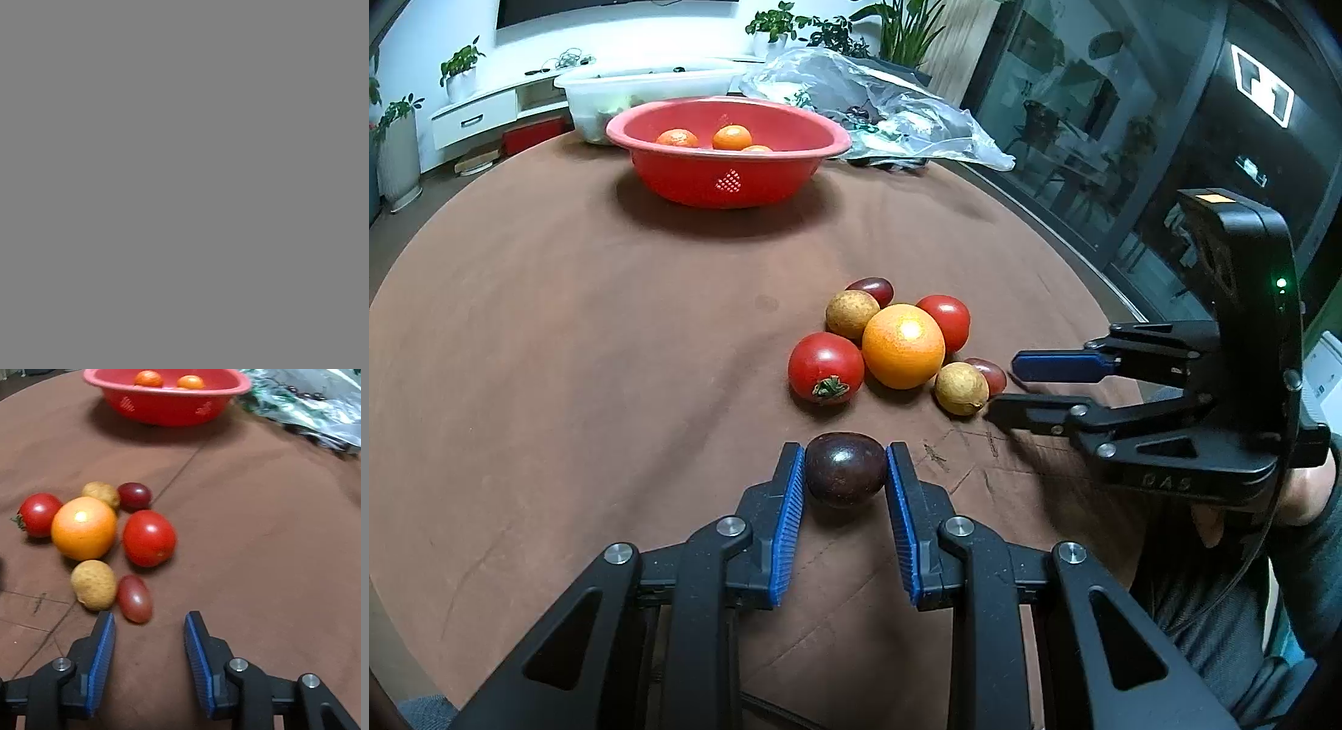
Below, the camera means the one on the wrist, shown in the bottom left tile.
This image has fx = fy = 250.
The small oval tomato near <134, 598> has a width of 18 mm.
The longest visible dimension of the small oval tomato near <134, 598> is 27 mm.
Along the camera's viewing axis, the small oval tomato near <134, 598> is 126 mm out.
